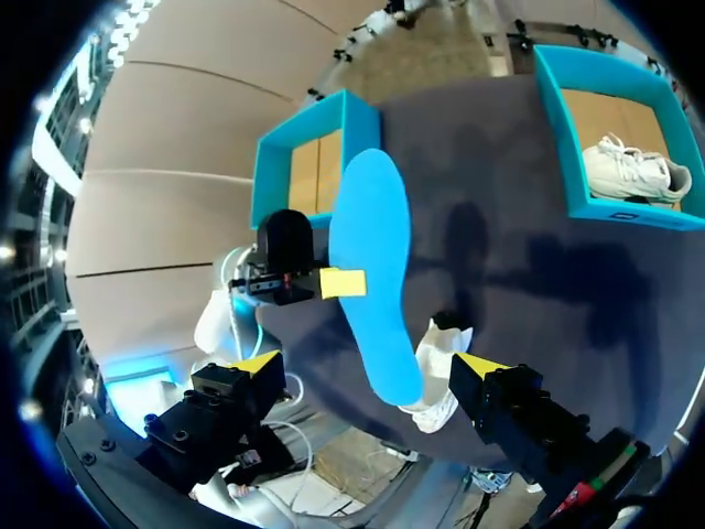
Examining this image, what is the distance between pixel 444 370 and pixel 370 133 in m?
0.552

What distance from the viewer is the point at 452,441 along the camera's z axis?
456 mm

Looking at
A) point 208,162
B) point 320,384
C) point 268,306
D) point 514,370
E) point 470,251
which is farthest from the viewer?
point 208,162

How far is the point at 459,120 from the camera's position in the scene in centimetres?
39.8

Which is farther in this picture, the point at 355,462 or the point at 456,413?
the point at 355,462

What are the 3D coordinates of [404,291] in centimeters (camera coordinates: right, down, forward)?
(8.3, 4.5, 51.4)

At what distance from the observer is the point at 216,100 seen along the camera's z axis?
108.1cm

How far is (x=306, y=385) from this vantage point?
2.512 feet

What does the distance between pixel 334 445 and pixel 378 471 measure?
0.541 meters

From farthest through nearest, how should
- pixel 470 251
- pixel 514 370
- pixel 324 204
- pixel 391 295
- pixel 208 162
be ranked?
pixel 208 162, pixel 324 204, pixel 470 251, pixel 391 295, pixel 514 370

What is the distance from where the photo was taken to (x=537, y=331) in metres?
0.352

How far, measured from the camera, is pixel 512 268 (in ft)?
1.240

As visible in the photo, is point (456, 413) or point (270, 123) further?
point (270, 123)

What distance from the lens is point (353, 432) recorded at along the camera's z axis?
169.8cm

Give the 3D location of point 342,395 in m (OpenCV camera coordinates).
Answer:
(-0.081, 0.392, 0.660)

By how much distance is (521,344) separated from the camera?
0.371 metres

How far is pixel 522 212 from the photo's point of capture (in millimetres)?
355

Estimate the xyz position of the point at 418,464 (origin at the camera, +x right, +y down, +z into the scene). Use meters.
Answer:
(0.223, 0.854, 0.744)

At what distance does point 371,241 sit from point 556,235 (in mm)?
371

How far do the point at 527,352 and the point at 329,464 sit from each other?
2.751m

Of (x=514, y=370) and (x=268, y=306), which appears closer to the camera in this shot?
(x=514, y=370)

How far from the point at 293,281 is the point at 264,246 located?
0.057 m

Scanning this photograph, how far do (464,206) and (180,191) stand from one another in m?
1.727
